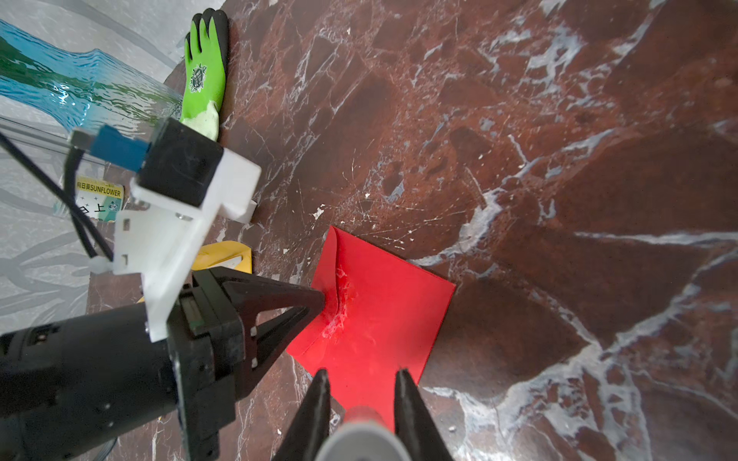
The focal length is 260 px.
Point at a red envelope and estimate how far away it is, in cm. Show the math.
Pixel: (373, 333)
Endpoints: (334, 397), (395, 256)
Size in the image = sqrt((395 - 334)**2 + (397 - 256)**2) = 154 px
Physical size ~ 10.8 cm
Depth = focal length * physical size / size in the image = 260 * 10.8 / 154 = 18.2 cm
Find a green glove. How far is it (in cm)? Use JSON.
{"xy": [206, 40], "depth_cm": 38.7}
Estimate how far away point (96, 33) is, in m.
0.46
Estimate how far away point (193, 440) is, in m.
0.12
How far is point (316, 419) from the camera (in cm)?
7.0
